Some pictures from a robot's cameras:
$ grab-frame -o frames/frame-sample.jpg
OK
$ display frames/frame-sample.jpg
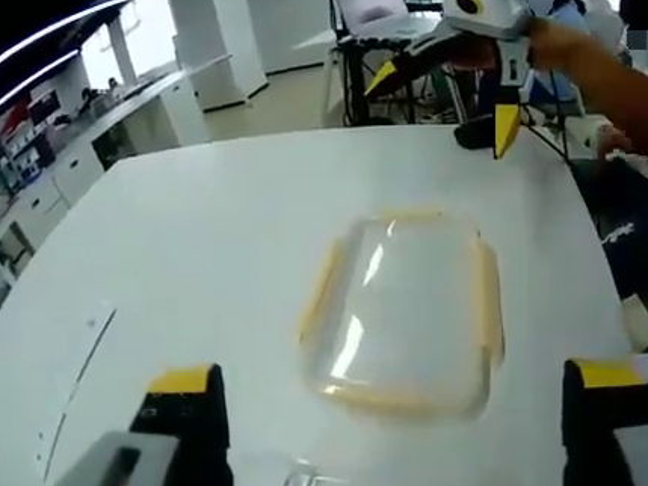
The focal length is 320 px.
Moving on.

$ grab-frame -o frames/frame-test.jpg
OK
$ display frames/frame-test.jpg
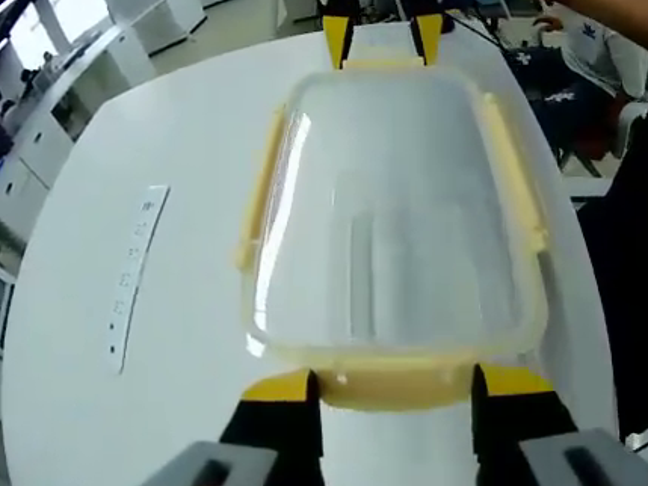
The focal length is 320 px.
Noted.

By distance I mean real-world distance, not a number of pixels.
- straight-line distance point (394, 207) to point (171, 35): 429.8 cm.
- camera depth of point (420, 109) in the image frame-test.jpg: 18.3 cm.
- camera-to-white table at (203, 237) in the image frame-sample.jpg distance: 41.8 cm.
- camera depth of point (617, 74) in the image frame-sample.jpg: 19.0 cm.
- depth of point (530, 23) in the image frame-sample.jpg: 21.3 cm.
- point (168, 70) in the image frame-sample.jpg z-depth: 421.4 cm.
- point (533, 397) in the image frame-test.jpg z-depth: 7.1 cm.
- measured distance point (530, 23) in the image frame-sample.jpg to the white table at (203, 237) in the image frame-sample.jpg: 47.3 cm.
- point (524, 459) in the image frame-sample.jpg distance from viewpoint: 14.2 cm.
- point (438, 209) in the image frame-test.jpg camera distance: 16.6 cm.
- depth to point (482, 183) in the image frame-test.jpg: 16.1 cm.
